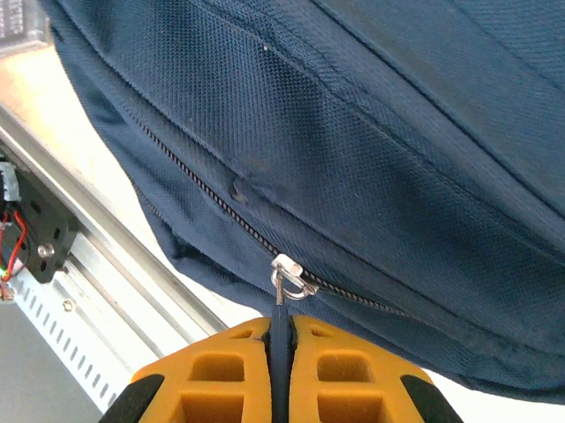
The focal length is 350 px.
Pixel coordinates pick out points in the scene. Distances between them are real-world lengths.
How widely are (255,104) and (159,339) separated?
228 mm

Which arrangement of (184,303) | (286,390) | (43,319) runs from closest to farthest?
(286,390)
(184,303)
(43,319)

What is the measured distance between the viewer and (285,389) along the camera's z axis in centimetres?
6.6

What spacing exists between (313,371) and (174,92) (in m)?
0.073

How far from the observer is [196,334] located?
9.58 inches

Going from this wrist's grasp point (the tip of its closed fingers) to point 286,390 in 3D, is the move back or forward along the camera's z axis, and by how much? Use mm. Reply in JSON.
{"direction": "back", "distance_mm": 28}

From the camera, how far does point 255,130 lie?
3.38 inches

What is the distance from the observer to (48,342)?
313mm

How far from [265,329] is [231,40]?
7.1 centimetres

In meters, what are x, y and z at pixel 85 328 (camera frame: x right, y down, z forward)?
(-0.165, 0.101, 0.292)

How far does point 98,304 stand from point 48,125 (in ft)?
0.526

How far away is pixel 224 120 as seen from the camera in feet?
0.286

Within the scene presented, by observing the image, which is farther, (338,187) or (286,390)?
(338,187)

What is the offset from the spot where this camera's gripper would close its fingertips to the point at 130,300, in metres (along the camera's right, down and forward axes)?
(-0.117, 0.037, 0.175)

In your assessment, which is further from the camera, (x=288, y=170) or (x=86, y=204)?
(x=86, y=204)

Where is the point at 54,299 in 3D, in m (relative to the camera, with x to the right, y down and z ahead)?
(-0.201, 0.080, 0.306)

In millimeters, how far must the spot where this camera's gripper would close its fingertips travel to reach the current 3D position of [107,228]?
229

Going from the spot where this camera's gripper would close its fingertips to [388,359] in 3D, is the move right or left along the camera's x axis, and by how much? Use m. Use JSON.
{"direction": "right", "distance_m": 0.021}

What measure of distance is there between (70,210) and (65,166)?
0.038 meters

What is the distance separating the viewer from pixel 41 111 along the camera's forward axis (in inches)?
11.88

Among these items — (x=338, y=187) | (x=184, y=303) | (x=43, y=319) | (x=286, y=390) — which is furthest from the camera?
(x=43, y=319)

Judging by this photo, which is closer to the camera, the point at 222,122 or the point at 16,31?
the point at 222,122

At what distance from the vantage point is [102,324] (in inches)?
11.12

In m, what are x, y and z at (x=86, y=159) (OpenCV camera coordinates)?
(-0.158, -0.040, 0.281)

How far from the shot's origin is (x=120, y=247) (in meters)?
0.271

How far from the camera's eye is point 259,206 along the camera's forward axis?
88 millimetres

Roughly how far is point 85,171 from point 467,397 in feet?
0.995
